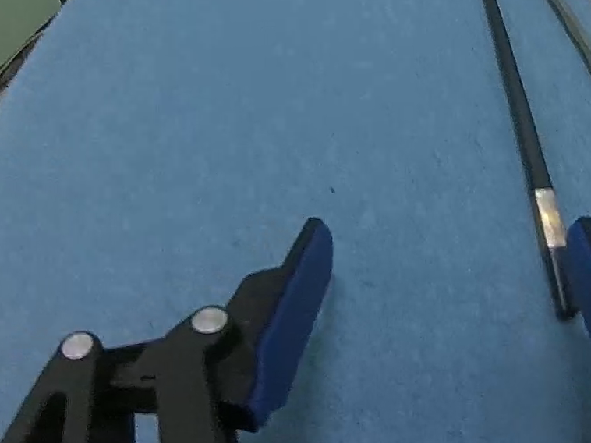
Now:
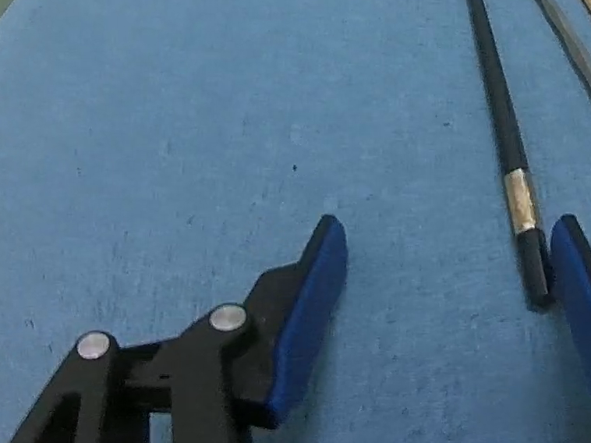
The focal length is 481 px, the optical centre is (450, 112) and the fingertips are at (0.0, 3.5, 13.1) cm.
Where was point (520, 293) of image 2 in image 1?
[548, 302]
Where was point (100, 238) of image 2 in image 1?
[145, 258]
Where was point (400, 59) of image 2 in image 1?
[425, 78]
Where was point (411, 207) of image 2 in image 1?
[443, 222]
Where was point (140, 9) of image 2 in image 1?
[171, 35]
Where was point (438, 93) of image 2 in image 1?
[464, 110]
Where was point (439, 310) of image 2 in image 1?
[474, 319]
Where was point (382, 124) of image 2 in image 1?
[412, 142]
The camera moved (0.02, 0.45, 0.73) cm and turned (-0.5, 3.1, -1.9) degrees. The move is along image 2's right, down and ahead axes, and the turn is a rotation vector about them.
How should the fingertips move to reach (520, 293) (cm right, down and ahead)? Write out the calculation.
In image 1: (548, 302)
Lens distortion: too large to triangulate
Depth ~ 12.1 cm
Right of the camera ~ 1.9 cm
Down from the camera ~ 4.8 cm
From the fingertips = (right, down, depth) - fingertips = (1.9, 4.8, 12.1) - (0.0, 3.5, 13.1) = (1.9, 1.3, -1.0) cm
Between the fingers? maybe
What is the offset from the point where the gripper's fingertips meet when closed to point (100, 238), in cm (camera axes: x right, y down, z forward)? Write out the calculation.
In image 1: (145, 258)
Lens distortion: too large to triangulate
Depth ~ 11.5 cm
Right of the camera ~ -10.7 cm
Down from the camera ~ 3.9 cm
From the fingertips = (right, down, depth) - fingertips = (-10.7, 3.9, 11.5) - (0.0, 3.5, 13.1) = (-10.7, 0.4, -1.6) cm
Between the fingers? no
